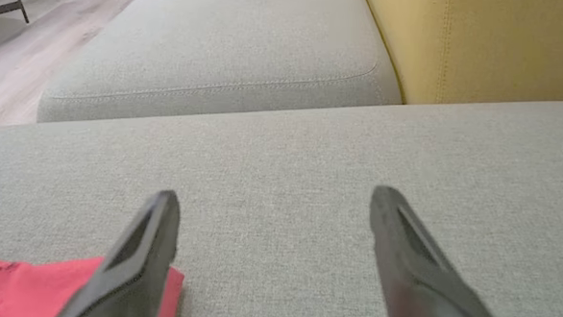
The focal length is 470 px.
What distance is the spot at x=453, y=134 from the camera at? Measure in m. approximately 0.428 meters
How far from the camera would you say the spot at x=183, y=172 is? Measure in m. approximately 0.401 meters
If I'm looking through this camera, how far away is the spot at x=414, y=31? Measure in m. approximately 0.657 meters
Along the viewing direction, how far away is the spot at x=30, y=46? Measure in m. approximately 2.109 meters
Under 0.3 meters from the camera, the spot at x=134, y=161? no
